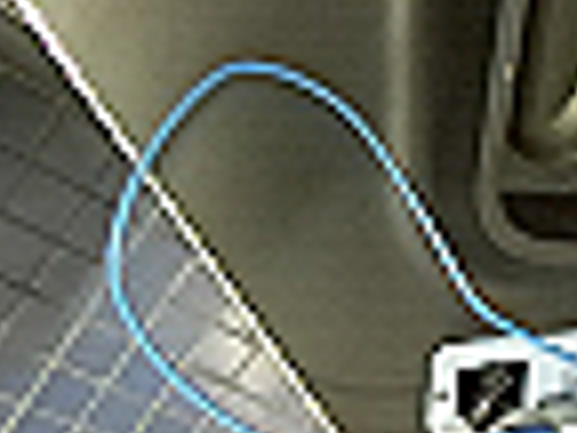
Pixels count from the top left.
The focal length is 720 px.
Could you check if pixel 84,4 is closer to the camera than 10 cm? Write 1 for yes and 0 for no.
0
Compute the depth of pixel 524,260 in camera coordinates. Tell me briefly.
Roughly 33.3 cm from the viewpoint.
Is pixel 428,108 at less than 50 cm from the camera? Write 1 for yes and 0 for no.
1
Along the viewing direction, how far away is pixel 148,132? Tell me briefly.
About 29.1 cm from the camera.
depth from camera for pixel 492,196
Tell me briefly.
29.7 cm or so.
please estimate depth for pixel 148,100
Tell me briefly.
About 28.9 cm.
